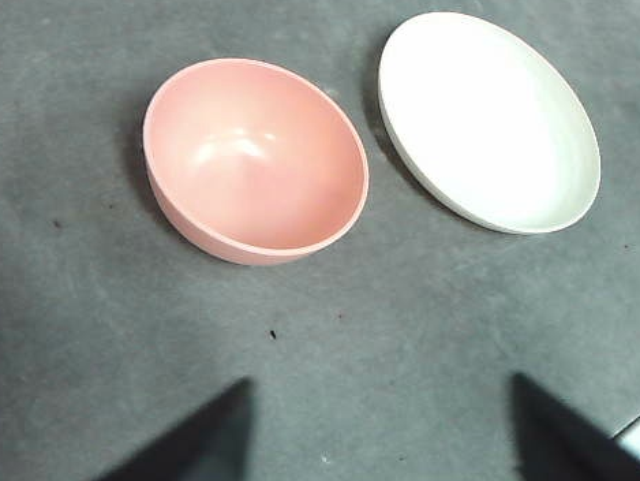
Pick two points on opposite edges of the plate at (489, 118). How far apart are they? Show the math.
Real size ≈ 20.0 cm
Opposite edges: (394, 32), (580, 218)
Size in pixels = √((580 − 394)² + (218 − 32)²) = 263 px
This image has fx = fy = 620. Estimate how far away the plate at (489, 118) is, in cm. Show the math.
Distance from the camera = focal length × real size / size in pixels = 620 × 20.0 / 263 = 47.1 cm
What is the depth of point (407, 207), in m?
0.430
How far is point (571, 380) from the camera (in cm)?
42.6
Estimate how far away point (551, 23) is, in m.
0.622
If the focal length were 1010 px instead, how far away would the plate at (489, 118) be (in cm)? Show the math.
Distance from the camera = focal length × real size / size in pixels = 1010 × 20.0 / 263 = 76.8 cm
